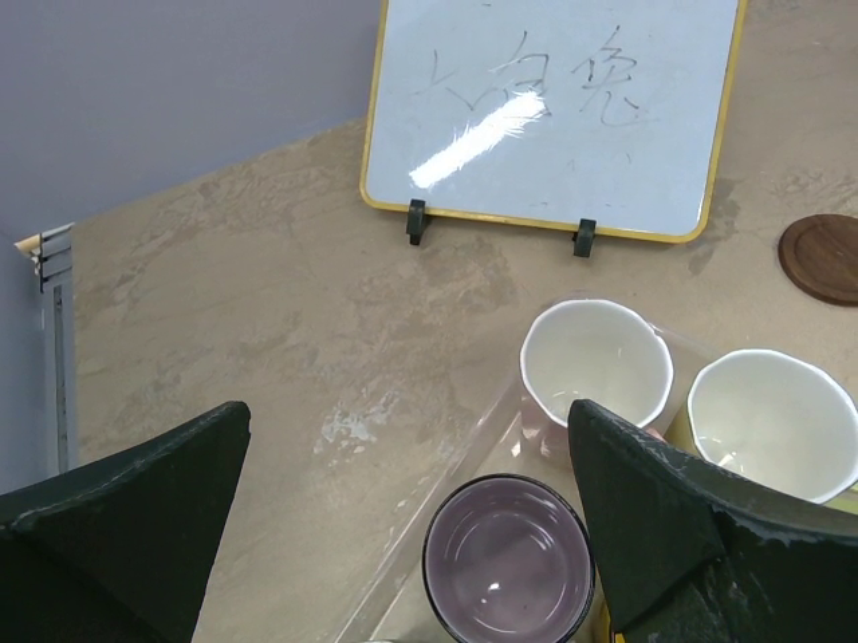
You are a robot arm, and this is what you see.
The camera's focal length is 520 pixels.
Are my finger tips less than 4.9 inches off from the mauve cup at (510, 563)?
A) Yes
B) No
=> B) No
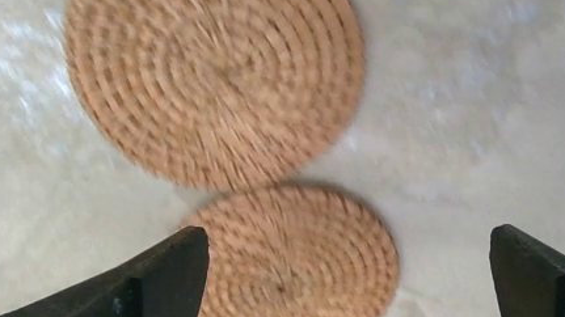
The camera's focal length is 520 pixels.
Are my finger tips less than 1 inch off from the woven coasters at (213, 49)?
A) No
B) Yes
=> A) No
